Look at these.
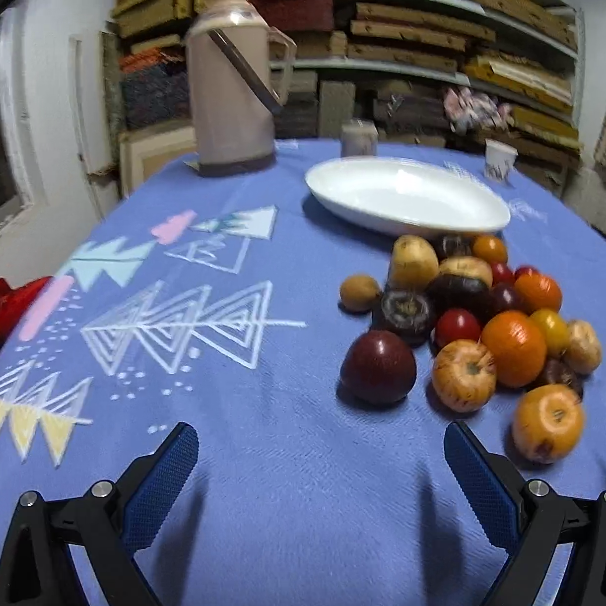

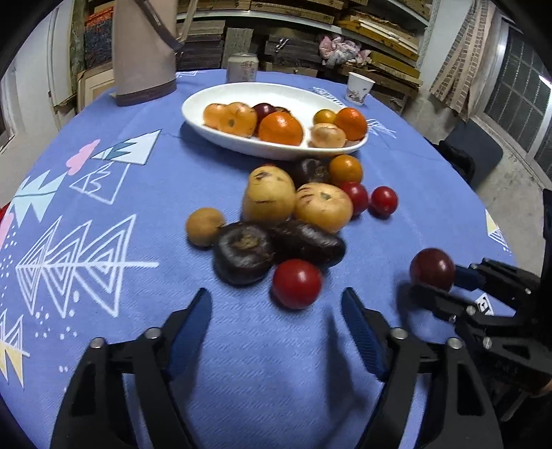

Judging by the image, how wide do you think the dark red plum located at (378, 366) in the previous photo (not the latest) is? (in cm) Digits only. 3.9
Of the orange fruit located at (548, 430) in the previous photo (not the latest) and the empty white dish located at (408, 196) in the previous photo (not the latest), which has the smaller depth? orange fruit
